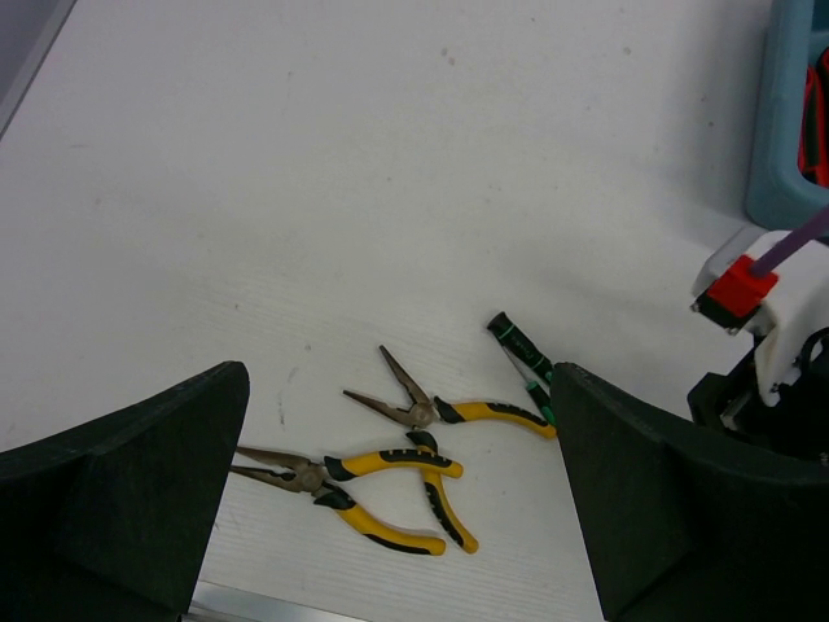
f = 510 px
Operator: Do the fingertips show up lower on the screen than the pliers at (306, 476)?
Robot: No.
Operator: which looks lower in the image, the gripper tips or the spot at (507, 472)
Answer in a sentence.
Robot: The spot at (507, 472) is lower in the image.
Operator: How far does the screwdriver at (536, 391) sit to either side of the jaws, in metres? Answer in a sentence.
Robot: Lining my fingers up with the screwdriver at (536, 391) takes a sideways move of 0.098 m right.
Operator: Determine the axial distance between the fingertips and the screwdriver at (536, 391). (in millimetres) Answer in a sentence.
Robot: Along the gripper's pointing direction, the screwdriver at (536, 391) lies ahead of the fingertips by 121 mm.
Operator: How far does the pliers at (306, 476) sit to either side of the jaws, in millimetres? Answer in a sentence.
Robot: Lining my fingers up with the pliers at (306, 476) takes a sideways move of 70 mm left.
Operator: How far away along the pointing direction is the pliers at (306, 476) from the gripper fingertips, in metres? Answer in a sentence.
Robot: In the gripper's forward direction, the gap from the tips to the pliers at (306, 476) measures 0.053 m.
